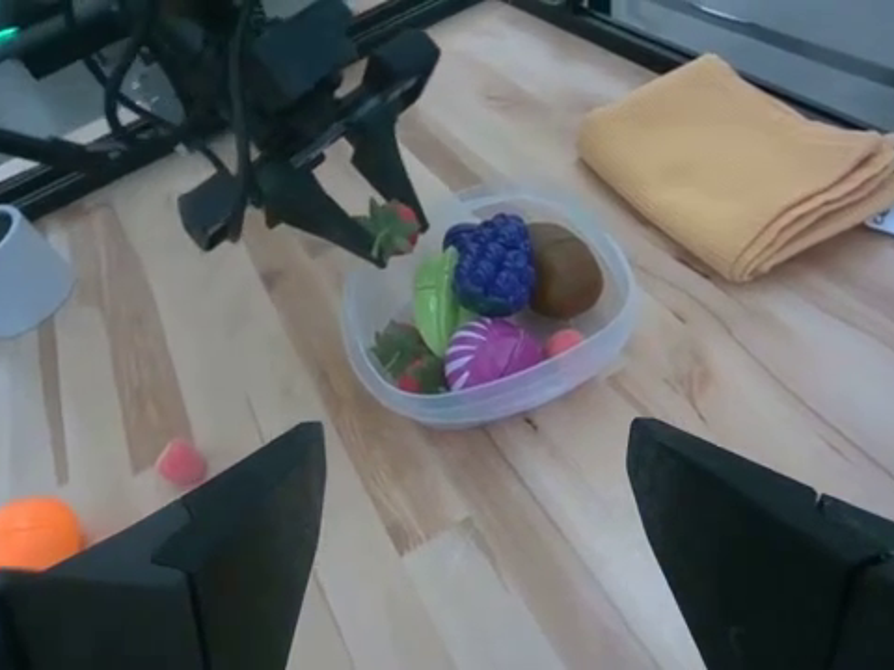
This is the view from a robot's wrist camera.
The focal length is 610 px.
the orange cloth located at column 747, row 177 distance along gripper axis: 318mm.
TCP approach offset of the pink fruit located at column 496, row 350: 211mm.
the pink fruit located at column 496, row 350 horizontal offset from tool tip: Right 29mm.
sideways move to the orange cloth located at column 747, row 177: Right 205mm.
vertical aim offset for the orange cloth located at column 747, row 177, gripper frame: Up 16mm.
